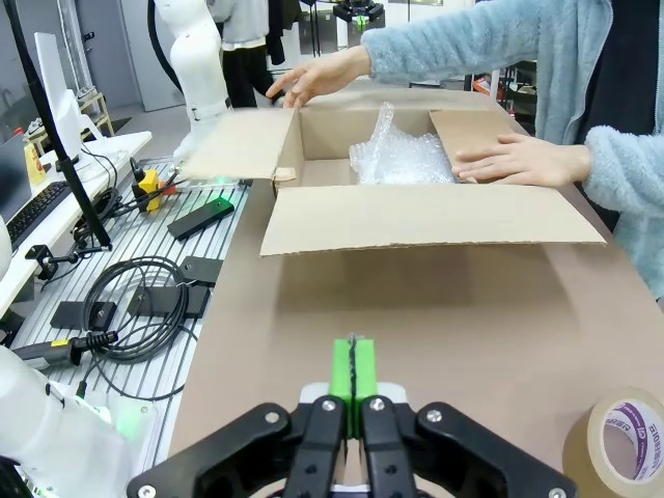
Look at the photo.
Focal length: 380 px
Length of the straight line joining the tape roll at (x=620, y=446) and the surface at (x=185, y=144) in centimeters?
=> 106
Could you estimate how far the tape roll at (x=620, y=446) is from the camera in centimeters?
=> 25
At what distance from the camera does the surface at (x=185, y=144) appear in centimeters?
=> 90
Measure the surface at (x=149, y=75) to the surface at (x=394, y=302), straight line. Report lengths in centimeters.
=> 437
